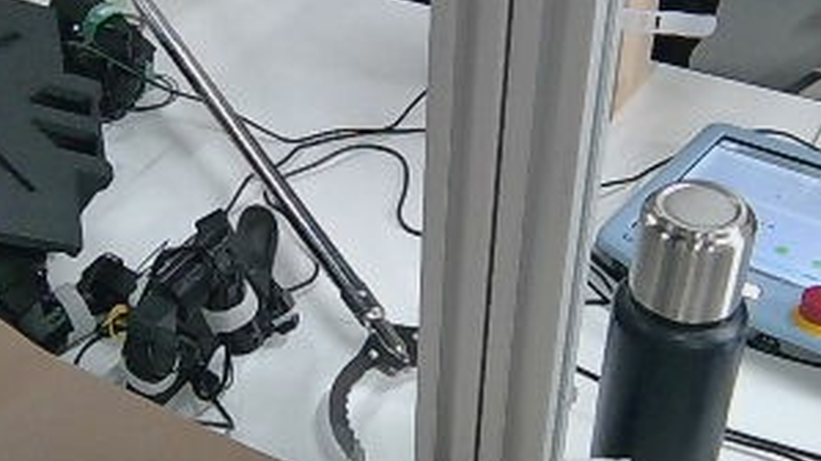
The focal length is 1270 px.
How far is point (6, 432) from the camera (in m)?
0.726
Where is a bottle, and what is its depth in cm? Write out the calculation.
Pixel: (676, 327)
Endpoints: (606, 362), (733, 384)
Span in the image = sqrt((733 - 606)**2 + (384 - 362)**2) = 129 px
True span ~ 6.5 cm
Depth = focal length * true span / span in the image = 1270 * 6.5 / 129 = 64.0 cm
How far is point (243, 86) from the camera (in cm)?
123.3
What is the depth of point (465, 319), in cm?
51.5
